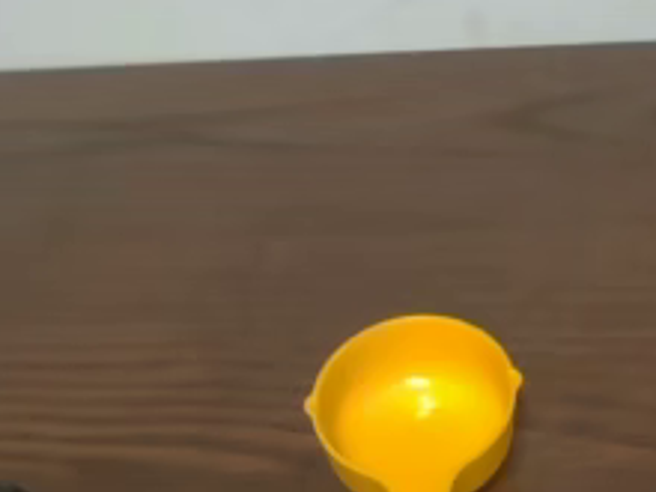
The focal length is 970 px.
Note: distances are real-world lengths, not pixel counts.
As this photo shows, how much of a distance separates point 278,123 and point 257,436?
241 millimetres

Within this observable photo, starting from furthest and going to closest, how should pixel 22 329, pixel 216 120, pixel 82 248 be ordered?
pixel 216 120 > pixel 82 248 > pixel 22 329

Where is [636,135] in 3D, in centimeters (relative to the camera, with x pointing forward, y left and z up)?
(46.7, -15.4, 5.5)

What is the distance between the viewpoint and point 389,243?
0.43 metres

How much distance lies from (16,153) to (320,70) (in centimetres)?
17.4

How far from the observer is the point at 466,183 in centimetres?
45.6

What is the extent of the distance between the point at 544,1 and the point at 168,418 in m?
0.35

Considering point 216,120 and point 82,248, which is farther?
point 216,120

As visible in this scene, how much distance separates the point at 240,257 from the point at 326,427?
0.14m

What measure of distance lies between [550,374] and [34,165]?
324mm

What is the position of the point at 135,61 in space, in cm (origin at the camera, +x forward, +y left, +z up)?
(65.9, 12.1, 12.1)

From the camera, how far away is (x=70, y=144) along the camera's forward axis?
1.847ft

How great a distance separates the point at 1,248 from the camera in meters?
0.48

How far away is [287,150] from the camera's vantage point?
0.52m

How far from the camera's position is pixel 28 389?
0.39m

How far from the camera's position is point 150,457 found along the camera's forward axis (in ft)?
1.13

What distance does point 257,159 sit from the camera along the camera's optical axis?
20.10 inches

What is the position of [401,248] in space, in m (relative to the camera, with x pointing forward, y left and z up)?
(0.420, -0.033, -0.001)

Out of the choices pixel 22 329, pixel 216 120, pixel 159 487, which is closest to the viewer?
pixel 159 487

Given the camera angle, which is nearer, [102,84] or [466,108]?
[466,108]

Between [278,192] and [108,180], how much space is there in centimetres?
9.4

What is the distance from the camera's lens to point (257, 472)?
0.33 meters
